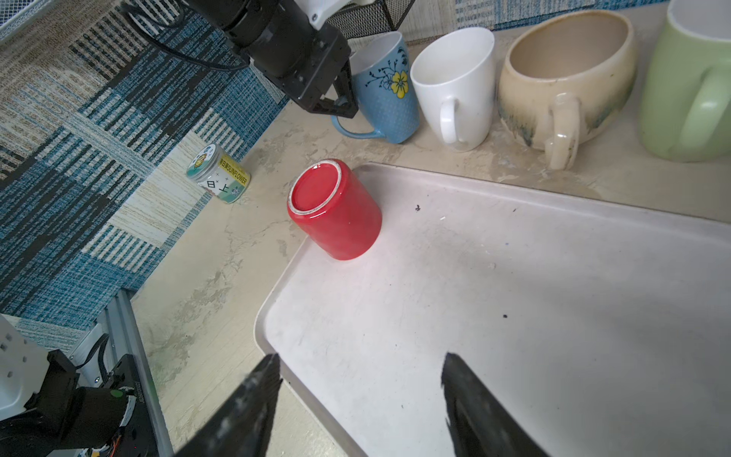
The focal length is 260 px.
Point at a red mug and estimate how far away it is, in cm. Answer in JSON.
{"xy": [337, 210], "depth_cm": 26.9}
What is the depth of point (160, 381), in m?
0.38
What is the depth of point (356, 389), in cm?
24.3
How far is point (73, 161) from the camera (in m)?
0.49
